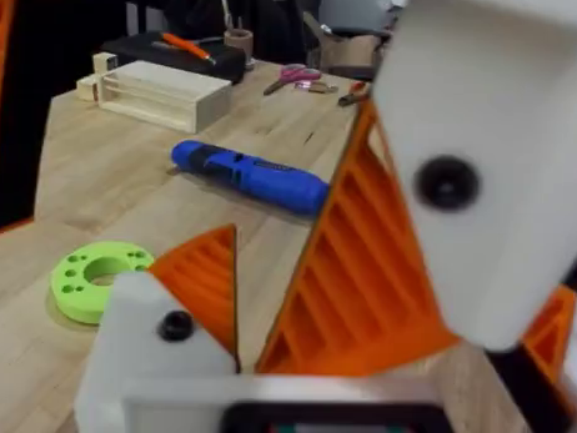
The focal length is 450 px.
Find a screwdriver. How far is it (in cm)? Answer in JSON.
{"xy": [251, 177], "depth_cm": 51.4}
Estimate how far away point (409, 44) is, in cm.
9.0
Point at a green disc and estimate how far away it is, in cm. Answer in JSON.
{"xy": [99, 276], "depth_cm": 40.5}
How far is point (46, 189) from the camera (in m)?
0.525
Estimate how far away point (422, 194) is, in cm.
9.8
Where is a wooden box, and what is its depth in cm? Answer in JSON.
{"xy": [160, 94], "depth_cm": 70.1}
